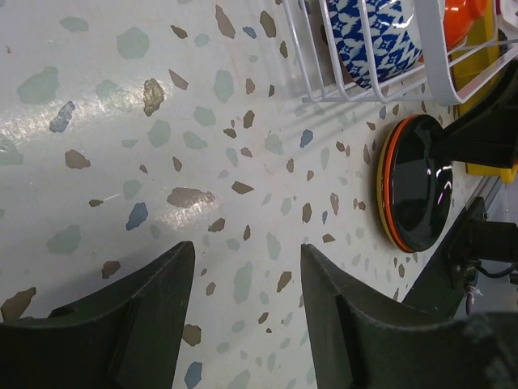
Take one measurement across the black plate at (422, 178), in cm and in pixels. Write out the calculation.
Physical span ≈ 15.2 cm
Opposite edges: (420, 115), (420, 250)
Apparent span = 250 - 115 = 135 px
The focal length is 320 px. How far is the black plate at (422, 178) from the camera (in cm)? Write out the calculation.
Depth = focal length · physical span / apparent span = 320 · 15.2 / 135 = 36.0 cm
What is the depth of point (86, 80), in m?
0.150
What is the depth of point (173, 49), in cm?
18.0
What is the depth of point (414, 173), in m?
0.369
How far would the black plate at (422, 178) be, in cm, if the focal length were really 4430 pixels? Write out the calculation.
Depth = focal length · physical span / apparent span = 4430 · 15.2 / 135 = 498.8 cm
